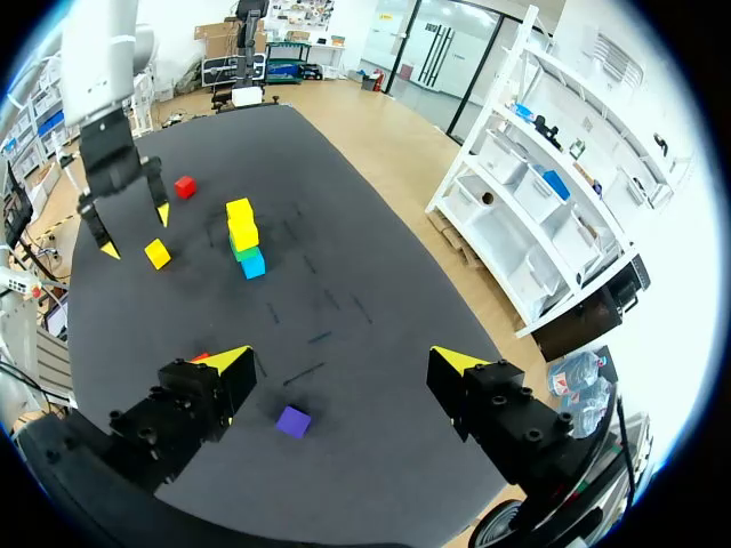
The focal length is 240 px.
<question>depth of point (272, 215)
Answer in m. No need to be exact. Reply in plain English.</question>
<answer>0.40 metres.</answer>
<question>depth of point (353, 236)
Answer in m. No need to be exact. Reply in plain English.</question>
<answer>0.42 metres.</answer>
<question>depth of point (520, 95)
Answer in m. No need to be exact. Reply in plain English.</question>
<answer>1.02 metres.</answer>
<question>depth of point (256, 325)
Answer in m. No need to be exact. Reply in plain English.</question>
<answer>0.30 metres.</answer>
<question>depth of point (446, 301)
Answer in m. No need to be exact. Reply in plain English.</question>
<answer>0.39 metres.</answer>
